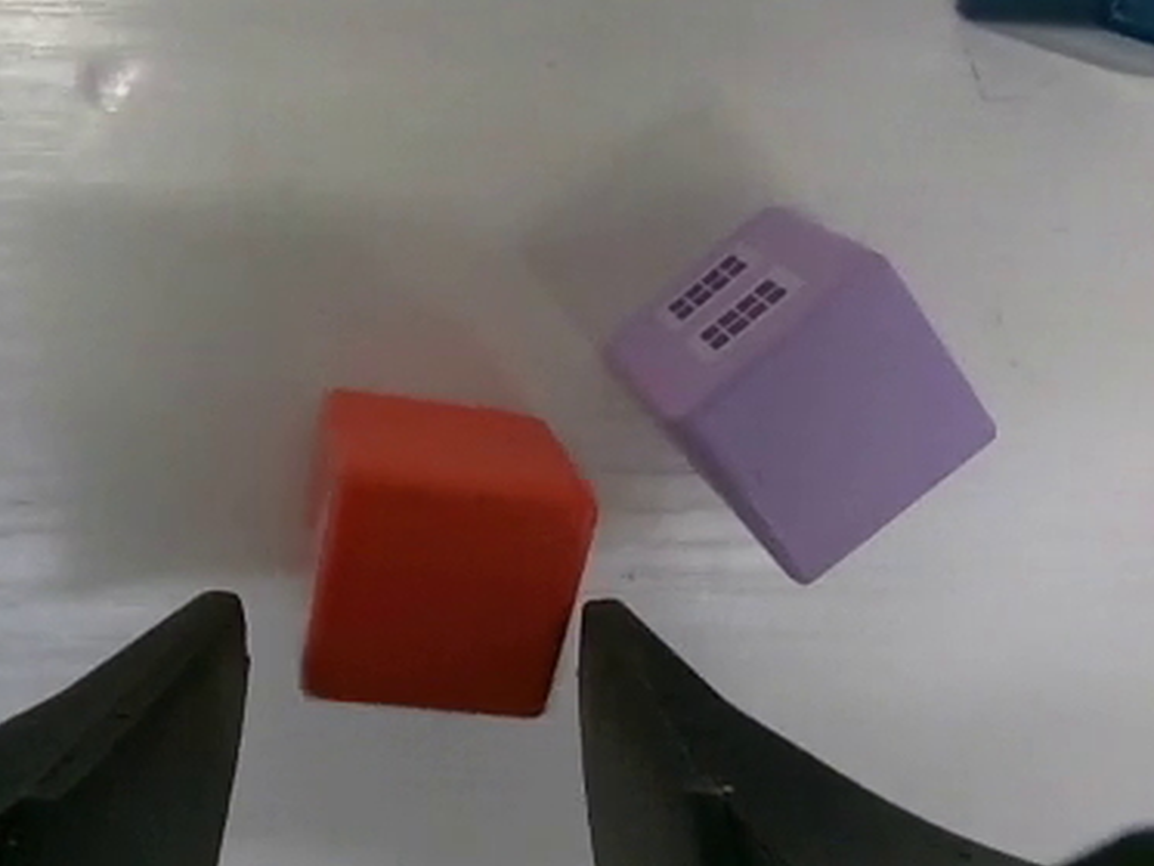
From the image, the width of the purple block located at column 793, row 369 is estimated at 30 mm.
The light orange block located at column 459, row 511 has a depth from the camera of 131 mm.
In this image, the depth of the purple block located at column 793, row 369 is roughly 136 mm.
